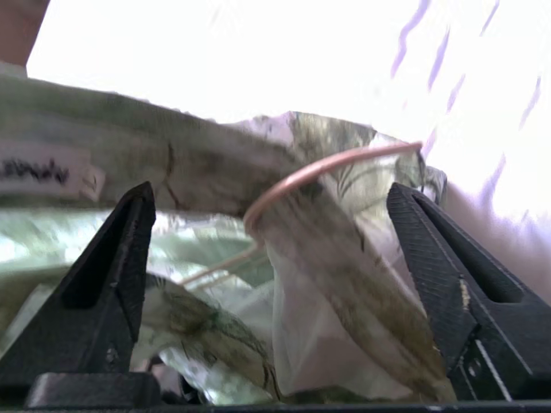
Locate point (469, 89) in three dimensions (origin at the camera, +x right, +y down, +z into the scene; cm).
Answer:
(18.0, -11.0, 36.0)

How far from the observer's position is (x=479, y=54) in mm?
358

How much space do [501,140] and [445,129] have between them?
48 mm

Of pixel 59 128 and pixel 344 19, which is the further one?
pixel 344 19

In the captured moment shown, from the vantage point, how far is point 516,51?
1.133 ft

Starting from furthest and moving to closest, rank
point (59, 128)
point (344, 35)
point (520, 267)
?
point (344, 35) → point (520, 267) → point (59, 128)

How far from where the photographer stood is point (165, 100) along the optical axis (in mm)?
511

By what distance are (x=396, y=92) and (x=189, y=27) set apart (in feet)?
0.991

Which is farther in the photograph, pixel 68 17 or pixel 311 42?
pixel 68 17

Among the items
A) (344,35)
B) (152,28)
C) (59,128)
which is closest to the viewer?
(59,128)

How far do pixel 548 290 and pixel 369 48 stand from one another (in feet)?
0.914

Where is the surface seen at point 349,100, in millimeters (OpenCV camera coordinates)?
(78, -114, 406)

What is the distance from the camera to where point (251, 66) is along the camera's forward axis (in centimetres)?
46.2

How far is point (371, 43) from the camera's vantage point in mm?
401

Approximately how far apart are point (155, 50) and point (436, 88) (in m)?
0.384

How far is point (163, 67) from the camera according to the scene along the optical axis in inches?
20.41

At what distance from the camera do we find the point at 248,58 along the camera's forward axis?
0.464 meters

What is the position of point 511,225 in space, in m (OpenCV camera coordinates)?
(0.202, 0.017, 0.331)

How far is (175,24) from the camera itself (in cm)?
51.6

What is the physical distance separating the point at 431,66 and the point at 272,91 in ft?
0.568

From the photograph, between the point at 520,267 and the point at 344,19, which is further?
the point at 344,19

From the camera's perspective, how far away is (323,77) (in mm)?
421
